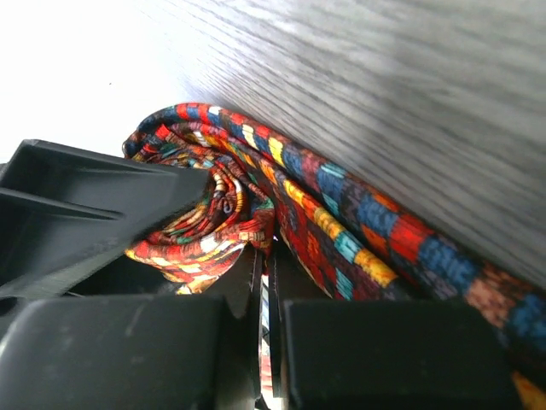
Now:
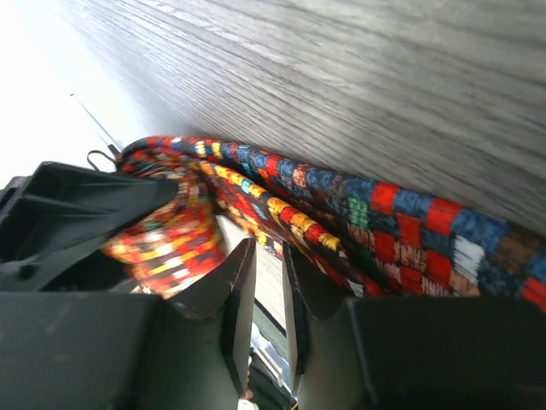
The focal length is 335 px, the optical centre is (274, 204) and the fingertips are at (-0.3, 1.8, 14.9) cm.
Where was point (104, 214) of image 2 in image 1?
[107, 219]
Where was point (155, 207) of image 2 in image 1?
[176, 213]
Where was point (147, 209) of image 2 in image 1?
[164, 215]
